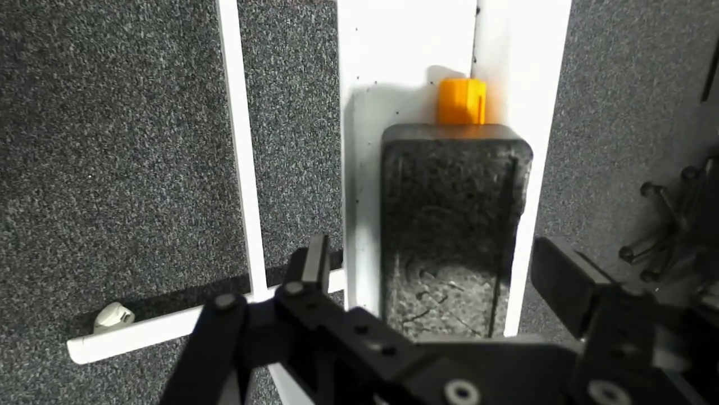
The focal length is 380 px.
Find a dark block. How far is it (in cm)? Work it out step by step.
Position in the image: (455, 167)
Endpoints: (381, 231), (515, 232)
Apparent size = sqrt((515 - 381)^2 + (232 - 231)^2) = 134 px
True size: about 4.9 cm
Depth = focal length * true size / apparent size = 380 * 4.9 / 134 = 13.9 cm
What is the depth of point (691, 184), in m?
1.925
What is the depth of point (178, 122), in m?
0.823
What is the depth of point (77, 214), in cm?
78.8
